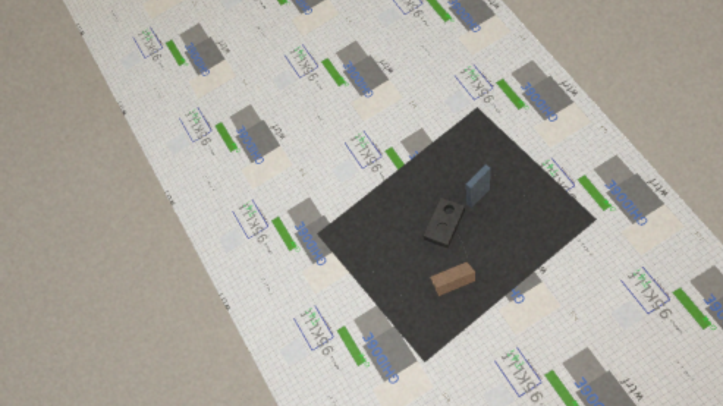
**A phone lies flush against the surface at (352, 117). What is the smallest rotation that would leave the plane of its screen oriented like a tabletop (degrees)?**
0

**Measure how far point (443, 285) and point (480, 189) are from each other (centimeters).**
18

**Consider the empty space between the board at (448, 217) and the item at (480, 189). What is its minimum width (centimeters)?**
1

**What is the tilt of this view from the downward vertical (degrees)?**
26

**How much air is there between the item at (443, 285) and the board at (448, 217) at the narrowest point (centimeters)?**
3

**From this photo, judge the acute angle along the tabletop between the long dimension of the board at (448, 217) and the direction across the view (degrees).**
65

